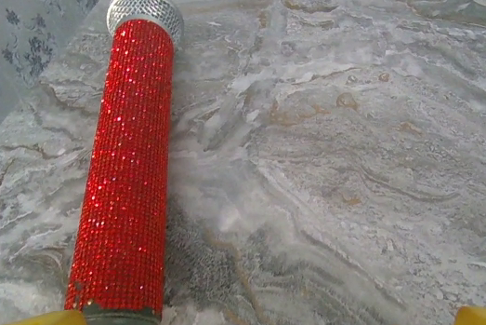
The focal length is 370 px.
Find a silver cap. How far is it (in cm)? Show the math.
Position in the image: (146, 5)
Edge pixels: (109, 6), (183, 22)
Size in pixels = √((183 − 109)² + (22 − 6)²) = 76 px
Real size ≈ 4.9 cm
Depth = focal length × real size ÷ size in pixels = 370 × 4.9 ÷ 76 = 23.9 cm
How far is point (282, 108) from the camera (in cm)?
23.5
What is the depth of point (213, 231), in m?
0.191
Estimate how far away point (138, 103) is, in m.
0.200
